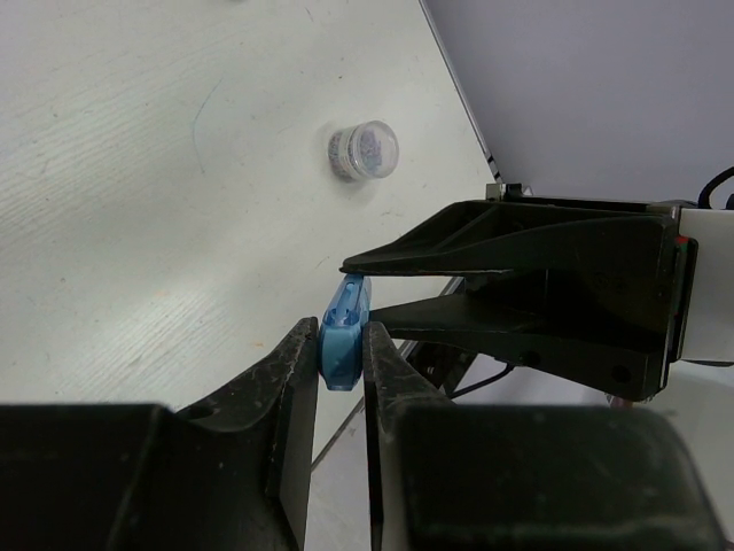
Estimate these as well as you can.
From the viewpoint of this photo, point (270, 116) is 44.2 cm away.
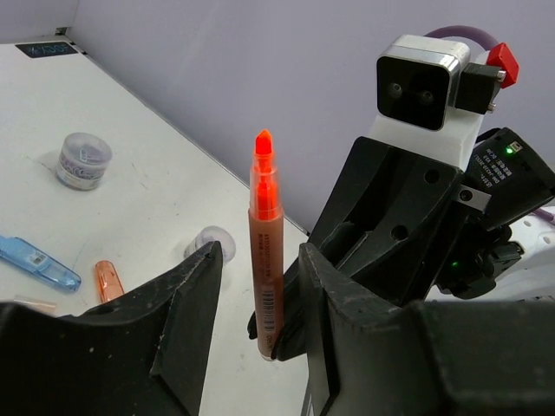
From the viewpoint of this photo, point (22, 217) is 39.0 cm away.
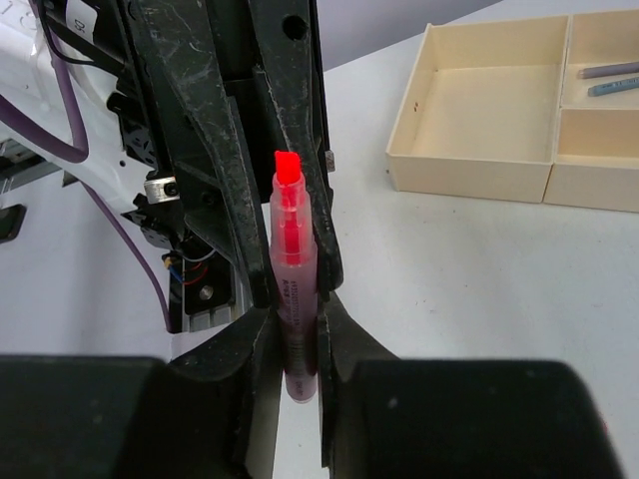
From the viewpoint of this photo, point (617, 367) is 33.8 cm away.
